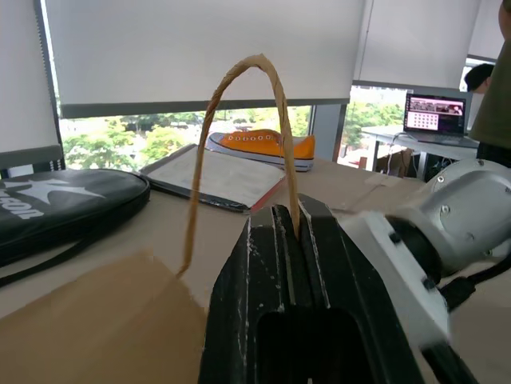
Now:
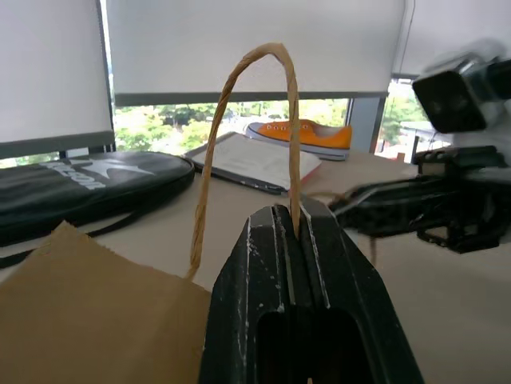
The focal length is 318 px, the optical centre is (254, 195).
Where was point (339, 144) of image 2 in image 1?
[303, 154]
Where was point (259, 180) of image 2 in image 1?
[220, 197]
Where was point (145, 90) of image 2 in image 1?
[96, 101]
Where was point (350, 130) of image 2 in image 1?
[313, 140]
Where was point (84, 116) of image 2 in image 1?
[24, 131]
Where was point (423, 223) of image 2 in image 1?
moved
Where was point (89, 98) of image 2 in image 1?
[30, 111]
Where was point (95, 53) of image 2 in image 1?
[34, 61]
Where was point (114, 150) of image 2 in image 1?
[62, 166]
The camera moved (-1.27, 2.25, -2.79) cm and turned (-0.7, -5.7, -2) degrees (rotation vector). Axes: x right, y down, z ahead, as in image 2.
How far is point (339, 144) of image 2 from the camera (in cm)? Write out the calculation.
Same point in image 1: (303, 154)
Lens distortion: small
Corrected for the turn = (303, 154) rotated by (0.7, 5.7, 2) degrees = (338, 151)
Shift in y = 151 - 144 = 7 px, too small to triangulate
Estimated depth: about 75.2 cm
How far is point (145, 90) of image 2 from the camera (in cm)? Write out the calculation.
Same point in image 1: (96, 101)
Lens distortion: small
Corrected for the turn = (96, 101) rotated by (0.7, 5.7, 2) degrees = (136, 96)
Shift in x = 136 - 145 = -9 px, too small to triangulate
Estimated depth: about 75.2 cm
